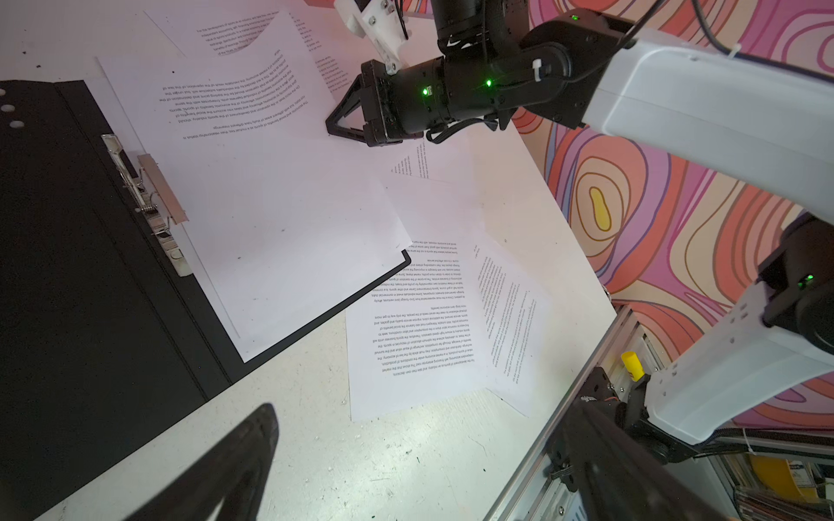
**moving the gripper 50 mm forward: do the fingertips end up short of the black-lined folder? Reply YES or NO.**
YES

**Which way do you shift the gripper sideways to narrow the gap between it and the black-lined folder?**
left

